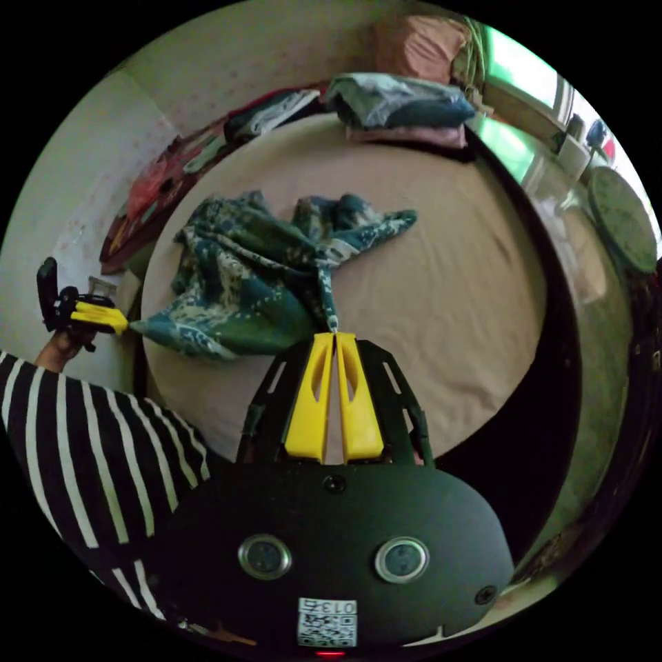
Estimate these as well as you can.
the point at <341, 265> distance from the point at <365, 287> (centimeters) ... 5.0
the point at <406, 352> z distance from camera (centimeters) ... 22.9
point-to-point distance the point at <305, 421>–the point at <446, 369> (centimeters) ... 20.9
